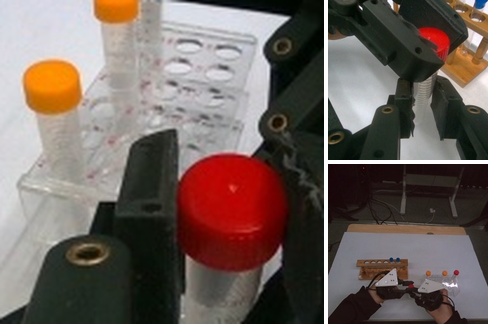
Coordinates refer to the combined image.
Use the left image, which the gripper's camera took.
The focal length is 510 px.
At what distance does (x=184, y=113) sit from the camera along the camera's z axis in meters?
0.262

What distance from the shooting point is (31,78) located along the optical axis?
0.189 metres

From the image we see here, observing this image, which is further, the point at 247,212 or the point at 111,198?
the point at 111,198

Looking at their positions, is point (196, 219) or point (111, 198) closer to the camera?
point (196, 219)

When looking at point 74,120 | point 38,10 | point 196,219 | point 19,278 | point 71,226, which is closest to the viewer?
point 196,219

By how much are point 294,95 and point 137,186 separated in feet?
0.228

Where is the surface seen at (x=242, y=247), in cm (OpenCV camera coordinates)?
(1.4, 1.4, 8.5)

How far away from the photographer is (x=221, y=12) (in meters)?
0.483

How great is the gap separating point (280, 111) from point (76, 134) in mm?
96

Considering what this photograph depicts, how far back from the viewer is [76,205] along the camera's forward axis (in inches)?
8.83

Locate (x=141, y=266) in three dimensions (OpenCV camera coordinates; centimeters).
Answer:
(-0.3, 1.6, 7.7)

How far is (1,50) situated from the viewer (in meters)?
0.434

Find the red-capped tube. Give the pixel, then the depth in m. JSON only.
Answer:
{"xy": [231, 264], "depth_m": 0.088}

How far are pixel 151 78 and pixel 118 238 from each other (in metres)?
0.215

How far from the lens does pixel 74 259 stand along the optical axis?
0.070 meters

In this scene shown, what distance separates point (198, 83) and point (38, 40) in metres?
0.216

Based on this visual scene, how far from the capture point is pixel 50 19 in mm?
474

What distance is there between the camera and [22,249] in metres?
0.282
